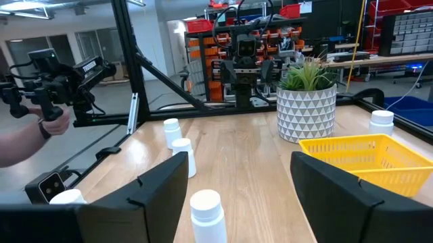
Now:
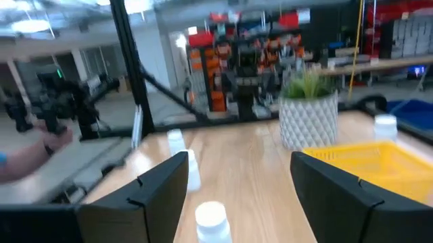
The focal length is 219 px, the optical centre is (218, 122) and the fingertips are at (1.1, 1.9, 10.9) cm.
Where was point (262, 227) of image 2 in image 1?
[256, 214]
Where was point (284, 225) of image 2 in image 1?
[278, 213]
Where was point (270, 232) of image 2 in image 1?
[264, 219]
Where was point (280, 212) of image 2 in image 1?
[274, 201]
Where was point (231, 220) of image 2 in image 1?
[226, 207]
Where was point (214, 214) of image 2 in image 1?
[210, 202]
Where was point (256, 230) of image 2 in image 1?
[250, 217]
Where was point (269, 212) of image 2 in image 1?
[264, 200]
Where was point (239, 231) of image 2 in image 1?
[233, 219]
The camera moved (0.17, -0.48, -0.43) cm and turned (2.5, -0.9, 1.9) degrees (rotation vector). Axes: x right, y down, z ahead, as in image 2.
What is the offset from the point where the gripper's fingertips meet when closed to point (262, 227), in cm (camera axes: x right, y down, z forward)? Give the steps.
In image 1: (256, 214)
Lens distortion: small
Corrected for the turn = (256, 214) rotated by (-2.5, 0.9, -1.9) degrees = (264, 224)
Parallax in y = 224 - 227 = -3 px, too small to triangulate
Depth ≈ 31.4 cm
Right of the camera = (x - centre x) × depth / focal length = (262 - 218) × 31.4 / 219 = 6.3 cm
Down from the camera = (y - centre y) × depth / focal length = (227 - 122) × 31.4 / 219 = 15.1 cm
Offset = (right, down, depth) - fingertips = (6.3, 15.1, 31.4) - (1.1, 1.9, 10.9) = (5.2, 13.2, 20.5) cm
Between the fingers? no
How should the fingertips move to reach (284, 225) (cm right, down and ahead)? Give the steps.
In image 1: (278, 213)
Lens distortion: small
Corrected for the turn = (278, 213) rotated by (-2.5, 0.9, -1.9) degrees = (286, 223)
Parallax in x = 286 - 284 = 2 px, too small to triangulate
Depth ≈ 31.0 cm
Right of the camera = (x - centre x) × depth / focal length = (284 - 218) × 31.0 / 219 = 9.3 cm
Down from the camera = (y - centre y) × depth / focal length = (225 - 122) × 31.0 / 219 = 14.6 cm
Offset = (right, down, depth) - fingertips = (9.3, 14.6, 31.0) - (1.1, 1.9, 10.9) = (8.2, 12.7, 20.1) cm
Between the fingers? no
